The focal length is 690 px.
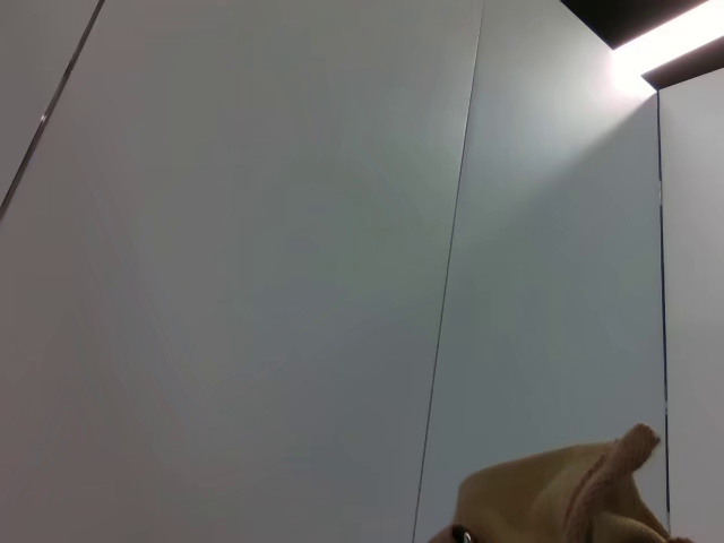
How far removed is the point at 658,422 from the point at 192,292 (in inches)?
26.84

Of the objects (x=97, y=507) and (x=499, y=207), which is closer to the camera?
(x=97, y=507)

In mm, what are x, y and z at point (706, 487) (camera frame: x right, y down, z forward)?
(434, 263, 859)

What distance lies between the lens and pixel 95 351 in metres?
0.48

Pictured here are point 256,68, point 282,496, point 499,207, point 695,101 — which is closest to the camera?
point 282,496

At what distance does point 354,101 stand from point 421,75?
119 mm

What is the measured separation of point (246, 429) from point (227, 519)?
2.65 inches

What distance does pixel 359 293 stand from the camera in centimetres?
65.4

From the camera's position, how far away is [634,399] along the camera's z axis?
2.964ft

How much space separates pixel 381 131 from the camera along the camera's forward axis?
0.72 m

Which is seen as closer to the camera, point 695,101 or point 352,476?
point 352,476

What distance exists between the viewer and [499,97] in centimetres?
87.6

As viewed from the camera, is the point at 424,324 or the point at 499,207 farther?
the point at 499,207

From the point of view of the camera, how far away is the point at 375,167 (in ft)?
2.31

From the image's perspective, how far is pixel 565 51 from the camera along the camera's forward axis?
3.270 ft

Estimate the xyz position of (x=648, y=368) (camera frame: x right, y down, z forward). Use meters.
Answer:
(0.400, 0.128, 0.945)

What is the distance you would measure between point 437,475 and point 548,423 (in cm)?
18.9

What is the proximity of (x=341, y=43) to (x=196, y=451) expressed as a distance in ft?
1.41

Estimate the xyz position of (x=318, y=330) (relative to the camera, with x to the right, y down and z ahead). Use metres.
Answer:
(-0.032, 0.050, 0.613)

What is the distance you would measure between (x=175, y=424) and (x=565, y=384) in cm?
49.4

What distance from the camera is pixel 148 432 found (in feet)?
1.62

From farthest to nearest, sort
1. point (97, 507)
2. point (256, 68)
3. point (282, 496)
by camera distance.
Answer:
1. point (256, 68)
2. point (282, 496)
3. point (97, 507)

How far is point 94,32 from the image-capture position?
1.761 feet
